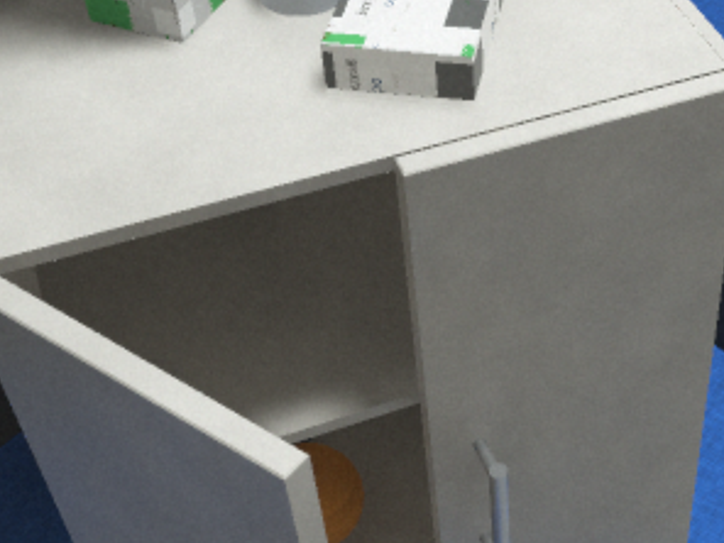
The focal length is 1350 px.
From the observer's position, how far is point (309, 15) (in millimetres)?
725

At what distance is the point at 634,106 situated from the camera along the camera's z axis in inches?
25.54

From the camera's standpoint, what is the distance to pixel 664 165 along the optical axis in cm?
67.5

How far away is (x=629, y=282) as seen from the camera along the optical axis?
2.387ft

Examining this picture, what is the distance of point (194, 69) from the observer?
27.49 inches

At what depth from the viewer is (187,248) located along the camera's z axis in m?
0.860
